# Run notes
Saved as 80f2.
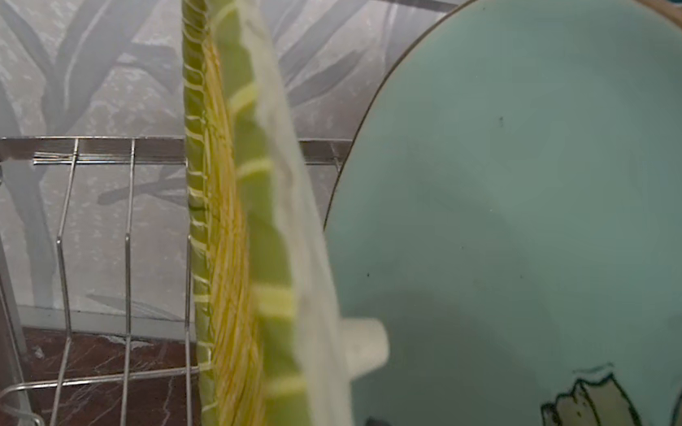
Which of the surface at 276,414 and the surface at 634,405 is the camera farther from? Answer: the surface at 634,405
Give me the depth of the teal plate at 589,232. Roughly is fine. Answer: 13 centimetres
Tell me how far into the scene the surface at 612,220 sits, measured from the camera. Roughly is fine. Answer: 13 centimetres
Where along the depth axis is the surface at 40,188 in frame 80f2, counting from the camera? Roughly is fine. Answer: 48 centimetres
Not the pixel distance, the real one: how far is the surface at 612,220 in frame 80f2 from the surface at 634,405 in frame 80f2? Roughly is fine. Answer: 4 centimetres
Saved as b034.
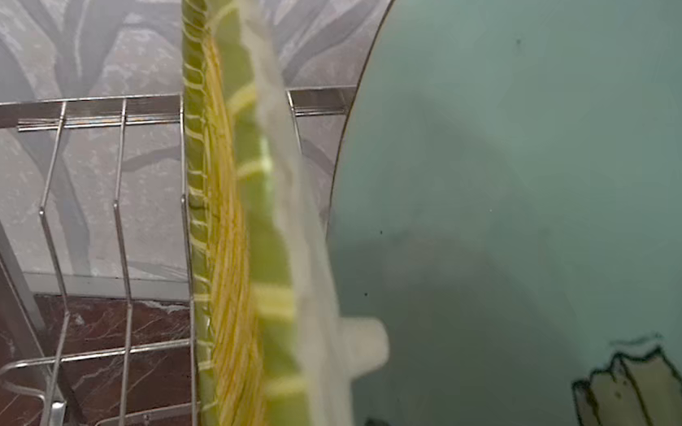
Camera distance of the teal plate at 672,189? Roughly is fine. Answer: 10 centimetres
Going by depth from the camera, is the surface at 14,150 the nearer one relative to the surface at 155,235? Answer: yes
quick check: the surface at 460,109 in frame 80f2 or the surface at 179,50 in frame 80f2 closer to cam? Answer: the surface at 460,109 in frame 80f2
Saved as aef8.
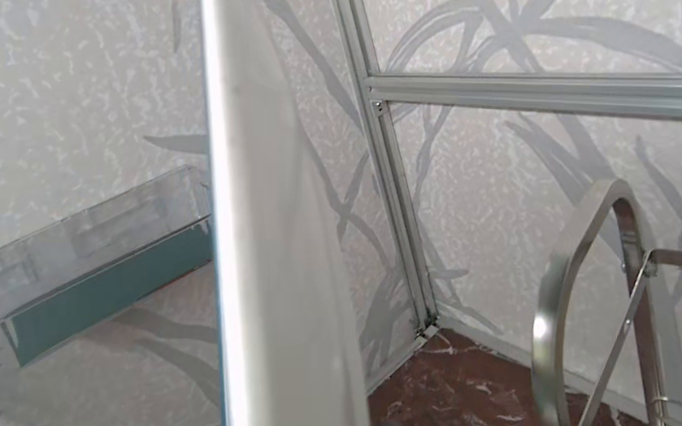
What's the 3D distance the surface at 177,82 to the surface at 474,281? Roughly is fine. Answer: 52 centimetres
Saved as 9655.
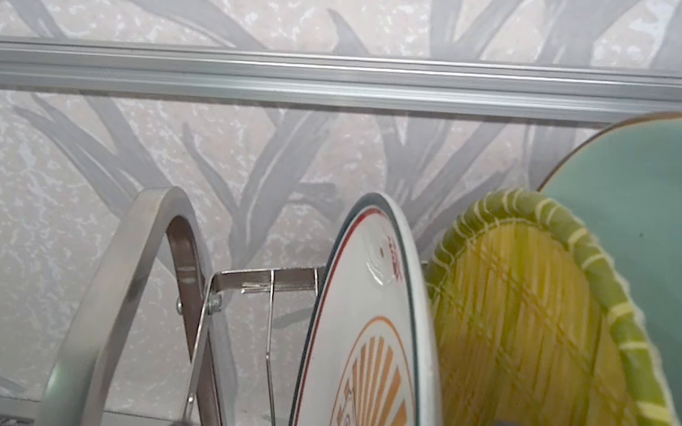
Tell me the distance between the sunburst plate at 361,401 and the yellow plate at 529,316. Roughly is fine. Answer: 7 centimetres
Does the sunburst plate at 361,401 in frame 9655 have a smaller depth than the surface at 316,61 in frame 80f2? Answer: yes
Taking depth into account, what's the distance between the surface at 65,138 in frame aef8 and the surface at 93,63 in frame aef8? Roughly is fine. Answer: 8 centimetres
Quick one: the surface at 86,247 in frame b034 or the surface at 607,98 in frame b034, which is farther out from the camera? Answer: the surface at 86,247 in frame b034
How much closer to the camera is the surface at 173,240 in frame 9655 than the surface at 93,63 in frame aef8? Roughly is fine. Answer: 35 centimetres
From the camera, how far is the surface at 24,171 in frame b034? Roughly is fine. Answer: 49 centimetres
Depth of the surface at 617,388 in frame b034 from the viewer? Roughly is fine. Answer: 11 centimetres
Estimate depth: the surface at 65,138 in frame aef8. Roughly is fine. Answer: 61 centimetres
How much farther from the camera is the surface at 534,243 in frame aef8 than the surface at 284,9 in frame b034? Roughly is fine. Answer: 37 centimetres
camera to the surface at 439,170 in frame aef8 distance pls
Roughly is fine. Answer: 82 centimetres
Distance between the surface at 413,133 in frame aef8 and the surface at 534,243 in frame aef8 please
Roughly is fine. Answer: 22 centimetres
